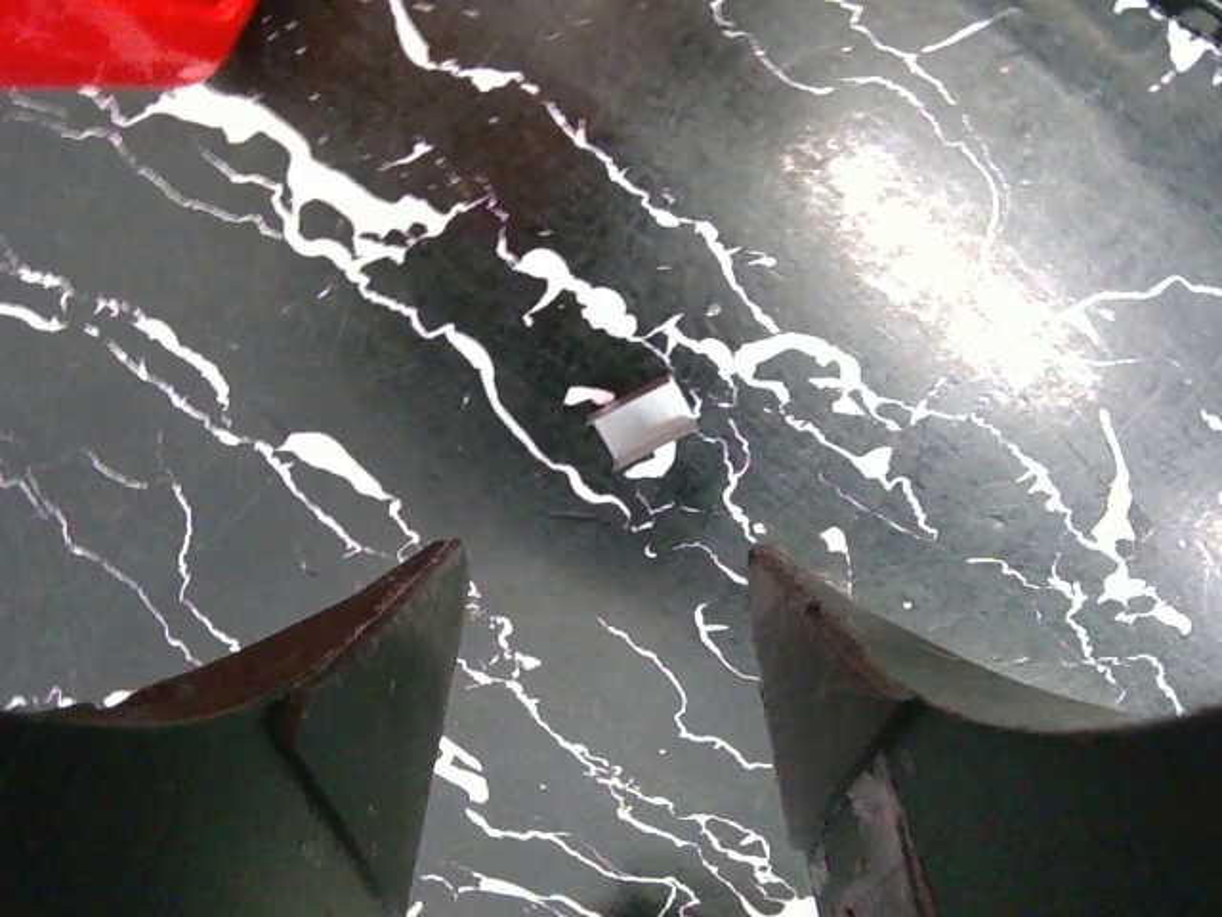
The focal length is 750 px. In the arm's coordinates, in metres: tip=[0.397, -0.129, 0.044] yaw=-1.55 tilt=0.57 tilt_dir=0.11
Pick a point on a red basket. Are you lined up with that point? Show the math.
Red basket: at (58, 42)
Spot straight below the gripper: (612, 508)
Gap right in the picture ≈ -0.074 m
Gap up in the picture ≈ 0.088 m
Picture right, in the arm's axes = (cos(yaw), sin(yaw)) = (cos(-1.55), sin(-1.55)) = (0.021, -1.000)
Picture up, in the arm's axes = (-sin(yaw), cos(yaw)) = (1.000, 0.021)
Move = gap right × picture right + gap up × picture up = -0.074 × (0.021, -1.000) + 0.088 × (1.000, 0.021) = (0.086, 0.076) m
Goal = tip + move = (0.397, -0.129) + (0.086, 0.076) = (0.483, -0.053) m
Length of the move = √(0.086² + 0.076²) = 0.115 m
Lined up (within 0.02 m)? 0.115 ≥ 0.02, so no
